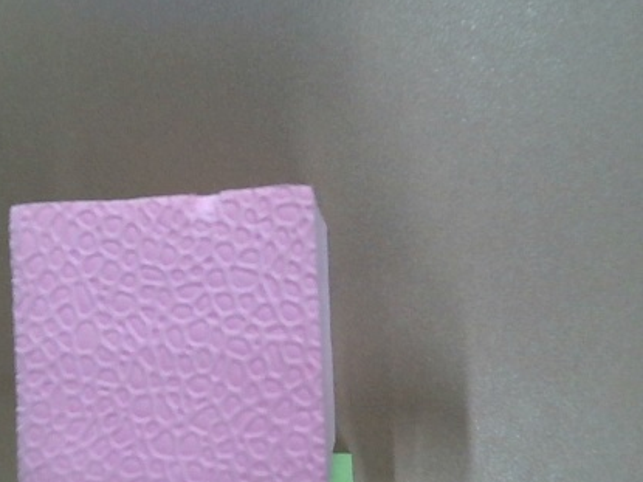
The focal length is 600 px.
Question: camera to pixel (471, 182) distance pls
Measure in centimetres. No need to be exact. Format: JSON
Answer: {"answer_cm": 17}

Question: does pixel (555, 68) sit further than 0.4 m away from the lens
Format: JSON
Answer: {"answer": false}

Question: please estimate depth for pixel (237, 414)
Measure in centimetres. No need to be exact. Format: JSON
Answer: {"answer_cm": 11}

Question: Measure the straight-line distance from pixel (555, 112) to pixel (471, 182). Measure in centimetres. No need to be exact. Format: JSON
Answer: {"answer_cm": 3}

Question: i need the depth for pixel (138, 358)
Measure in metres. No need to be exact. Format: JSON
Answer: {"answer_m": 0.11}

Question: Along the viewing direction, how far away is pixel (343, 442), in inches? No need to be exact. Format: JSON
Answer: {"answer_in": 7}

